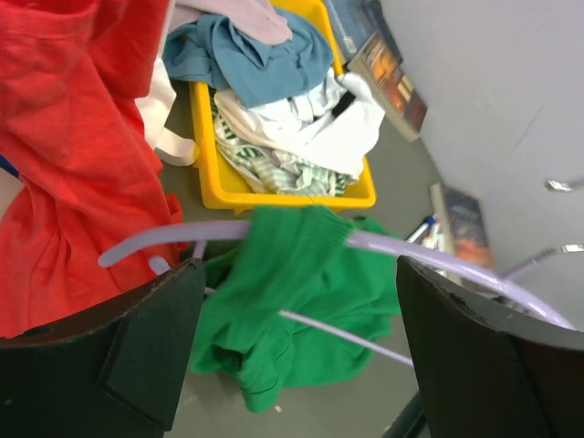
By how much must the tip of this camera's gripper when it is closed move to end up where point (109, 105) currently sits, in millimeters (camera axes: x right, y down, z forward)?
(-120, -91, 75)

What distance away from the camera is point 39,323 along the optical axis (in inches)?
9.79

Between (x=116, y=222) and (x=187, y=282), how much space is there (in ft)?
0.556

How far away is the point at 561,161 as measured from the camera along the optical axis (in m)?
0.647

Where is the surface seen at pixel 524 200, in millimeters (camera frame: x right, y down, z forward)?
(458, -39, 711)

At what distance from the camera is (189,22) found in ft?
1.302

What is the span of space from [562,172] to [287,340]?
0.611m

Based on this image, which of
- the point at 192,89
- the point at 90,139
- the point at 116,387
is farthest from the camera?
the point at 192,89

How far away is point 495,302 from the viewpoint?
9.5 cm

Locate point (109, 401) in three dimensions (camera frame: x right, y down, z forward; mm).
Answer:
(-41, 40, 77)

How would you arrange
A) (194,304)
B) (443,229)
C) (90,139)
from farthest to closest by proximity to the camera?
(443,229) → (90,139) → (194,304)

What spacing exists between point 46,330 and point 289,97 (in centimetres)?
42.9

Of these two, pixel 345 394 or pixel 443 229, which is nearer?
pixel 345 394

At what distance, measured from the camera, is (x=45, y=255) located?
0.257 metres

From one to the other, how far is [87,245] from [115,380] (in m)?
0.223

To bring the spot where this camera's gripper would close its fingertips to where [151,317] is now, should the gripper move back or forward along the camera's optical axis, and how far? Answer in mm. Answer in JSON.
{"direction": "back", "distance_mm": 52}

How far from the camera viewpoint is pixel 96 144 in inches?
8.93

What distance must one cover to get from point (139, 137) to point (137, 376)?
30.2 cm

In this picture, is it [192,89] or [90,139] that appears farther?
[192,89]

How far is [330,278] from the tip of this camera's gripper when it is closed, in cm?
32.4

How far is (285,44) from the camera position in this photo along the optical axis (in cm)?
47.4

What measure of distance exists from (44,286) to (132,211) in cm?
8.0

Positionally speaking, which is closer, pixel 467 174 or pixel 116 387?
pixel 116 387

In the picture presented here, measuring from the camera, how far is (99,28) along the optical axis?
7.45 inches

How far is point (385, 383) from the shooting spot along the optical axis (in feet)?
1.604

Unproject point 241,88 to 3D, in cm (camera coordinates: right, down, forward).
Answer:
(-6.4, -15.2, 41.2)

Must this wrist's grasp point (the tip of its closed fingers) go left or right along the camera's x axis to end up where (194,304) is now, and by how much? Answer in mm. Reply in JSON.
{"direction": "left", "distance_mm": 40}
